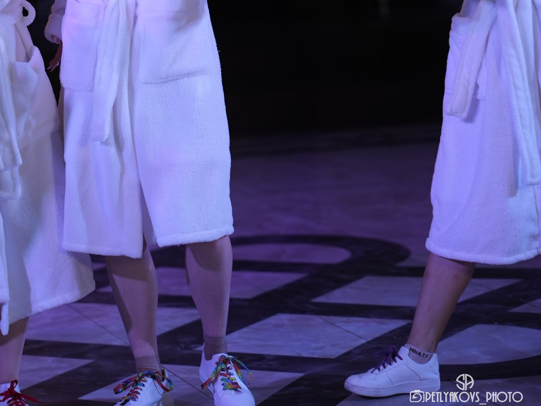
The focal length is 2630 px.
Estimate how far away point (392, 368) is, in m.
6.480
